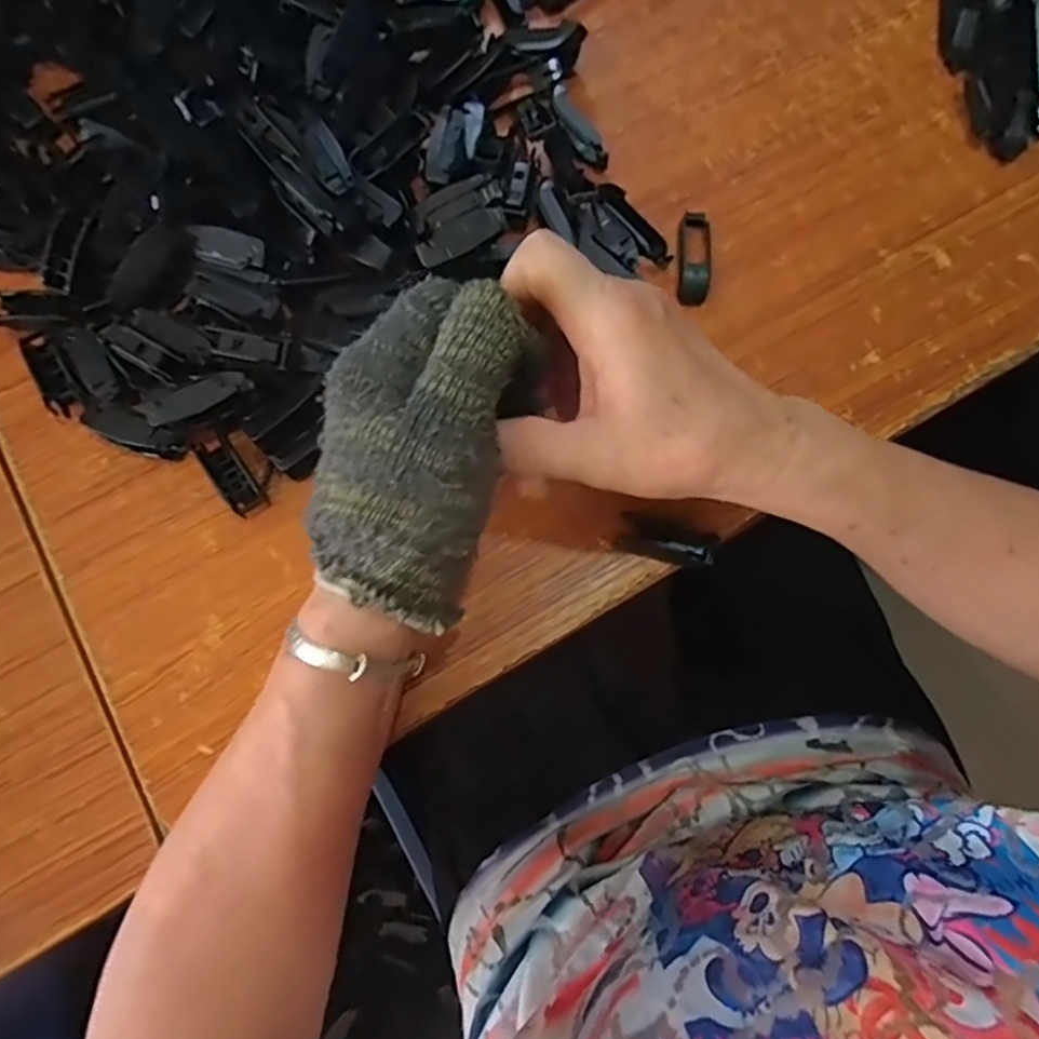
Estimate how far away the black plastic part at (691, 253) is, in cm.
37.2
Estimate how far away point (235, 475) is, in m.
0.328
